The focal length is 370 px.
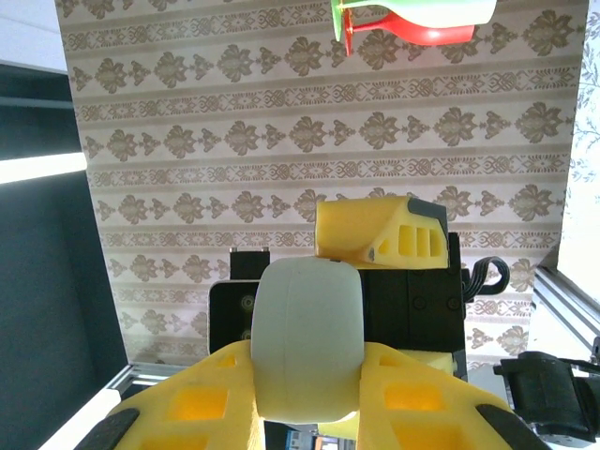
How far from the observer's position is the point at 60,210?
8.004 ft

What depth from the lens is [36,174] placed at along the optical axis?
1656 millimetres

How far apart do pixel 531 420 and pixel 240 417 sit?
43.7 centimetres

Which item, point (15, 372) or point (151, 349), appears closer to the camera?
point (151, 349)

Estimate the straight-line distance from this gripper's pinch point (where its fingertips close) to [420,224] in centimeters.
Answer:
6.9

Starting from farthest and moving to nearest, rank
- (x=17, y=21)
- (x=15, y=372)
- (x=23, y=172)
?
1. (x=15, y=372)
2. (x=17, y=21)
3. (x=23, y=172)

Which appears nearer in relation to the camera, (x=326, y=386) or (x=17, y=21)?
(x=326, y=386)

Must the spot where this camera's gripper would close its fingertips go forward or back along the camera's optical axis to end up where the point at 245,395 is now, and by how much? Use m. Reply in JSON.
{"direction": "back", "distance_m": 0.025}

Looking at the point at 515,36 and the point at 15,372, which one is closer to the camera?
the point at 515,36

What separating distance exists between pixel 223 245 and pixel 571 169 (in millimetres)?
653

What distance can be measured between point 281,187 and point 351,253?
0.641 m

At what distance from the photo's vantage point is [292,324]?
0.285 feet

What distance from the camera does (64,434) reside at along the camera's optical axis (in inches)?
29.57

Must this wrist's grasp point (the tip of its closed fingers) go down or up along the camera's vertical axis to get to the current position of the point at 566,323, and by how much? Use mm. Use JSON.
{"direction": "down", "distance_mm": 121}

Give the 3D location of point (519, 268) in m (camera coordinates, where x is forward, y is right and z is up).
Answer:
(0.695, 0.416, -0.084)

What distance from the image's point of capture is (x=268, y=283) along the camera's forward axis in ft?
0.311

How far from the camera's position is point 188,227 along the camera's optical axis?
2.671 feet

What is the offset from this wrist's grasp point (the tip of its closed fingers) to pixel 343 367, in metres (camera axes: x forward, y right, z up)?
(-0.010, 0.008, 0.003)

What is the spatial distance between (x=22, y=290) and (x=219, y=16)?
2.246 metres

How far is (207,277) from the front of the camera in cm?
83.8

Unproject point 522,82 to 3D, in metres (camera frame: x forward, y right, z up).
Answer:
(0.618, 0.375, 0.243)

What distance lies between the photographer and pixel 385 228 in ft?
0.394

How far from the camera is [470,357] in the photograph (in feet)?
2.482

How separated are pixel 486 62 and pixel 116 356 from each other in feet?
9.990

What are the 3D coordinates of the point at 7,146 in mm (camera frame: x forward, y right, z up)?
(2046, -1672, 441)

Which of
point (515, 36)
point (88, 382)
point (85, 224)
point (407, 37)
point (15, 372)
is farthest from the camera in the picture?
point (88, 382)

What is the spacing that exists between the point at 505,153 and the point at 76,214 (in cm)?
266.6
